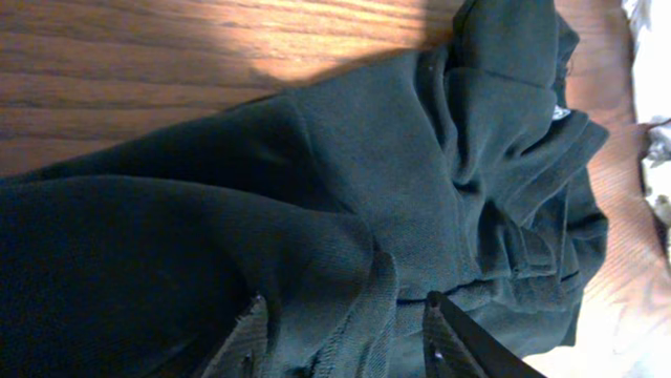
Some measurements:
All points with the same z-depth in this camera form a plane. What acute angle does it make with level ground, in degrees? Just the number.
31
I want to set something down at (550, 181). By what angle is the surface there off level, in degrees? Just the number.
31
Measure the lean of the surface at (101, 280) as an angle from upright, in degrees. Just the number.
73
